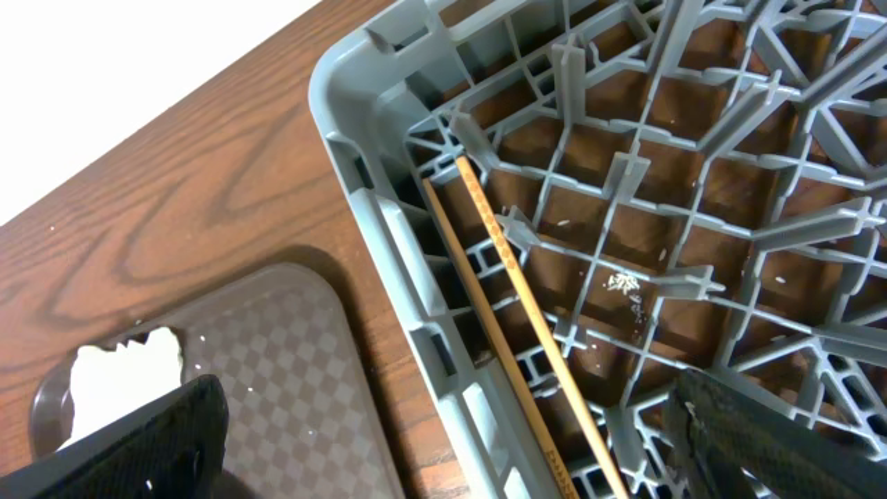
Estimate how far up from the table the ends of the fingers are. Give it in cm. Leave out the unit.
18.1
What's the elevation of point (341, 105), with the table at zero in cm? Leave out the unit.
8.7
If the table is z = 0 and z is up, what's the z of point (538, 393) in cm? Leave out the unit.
1.7
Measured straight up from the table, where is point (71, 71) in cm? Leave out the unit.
7.0
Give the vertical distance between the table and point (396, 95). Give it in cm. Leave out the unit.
5.4
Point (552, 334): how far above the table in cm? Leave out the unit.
1.9
